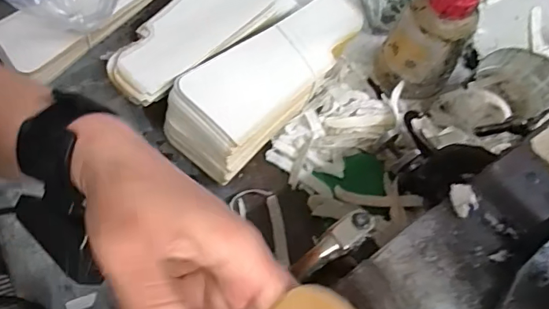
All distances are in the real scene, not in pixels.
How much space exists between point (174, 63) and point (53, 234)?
0.661 ft

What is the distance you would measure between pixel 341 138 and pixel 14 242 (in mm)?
301

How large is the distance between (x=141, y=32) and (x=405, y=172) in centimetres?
25.9

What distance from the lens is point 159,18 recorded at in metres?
0.408

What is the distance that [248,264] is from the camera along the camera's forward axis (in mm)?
188

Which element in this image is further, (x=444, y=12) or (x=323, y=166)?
(x=323, y=166)

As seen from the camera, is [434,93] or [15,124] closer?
[15,124]

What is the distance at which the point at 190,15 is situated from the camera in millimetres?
415

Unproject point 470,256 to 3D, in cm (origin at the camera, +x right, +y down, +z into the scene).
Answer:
(9.9, 5.2, 26.1)

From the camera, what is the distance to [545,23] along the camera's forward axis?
0.520 metres

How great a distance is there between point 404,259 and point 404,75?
0.224m

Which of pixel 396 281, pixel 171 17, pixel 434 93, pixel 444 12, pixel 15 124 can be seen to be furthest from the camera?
pixel 434 93

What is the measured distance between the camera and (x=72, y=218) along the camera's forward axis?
23.6 cm

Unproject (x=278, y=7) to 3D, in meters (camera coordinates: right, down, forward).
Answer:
(0.003, -0.141, 0.442)

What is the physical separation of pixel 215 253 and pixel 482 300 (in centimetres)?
14.3

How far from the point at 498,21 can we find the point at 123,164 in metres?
0.458

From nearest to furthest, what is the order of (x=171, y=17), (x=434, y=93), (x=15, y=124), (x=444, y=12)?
(x=15, y=124) → (x=444, y=12) → (x=171, y=17) → (x=434, y=93)

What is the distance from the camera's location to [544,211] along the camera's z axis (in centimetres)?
27.8

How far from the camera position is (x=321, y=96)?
44.4 centimetres

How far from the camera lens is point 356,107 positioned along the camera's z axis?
0.445 metres

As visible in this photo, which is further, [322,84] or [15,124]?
[322,84]

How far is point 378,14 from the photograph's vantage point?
0.487 m

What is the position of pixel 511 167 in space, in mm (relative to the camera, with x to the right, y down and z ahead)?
(132, 7, 287)
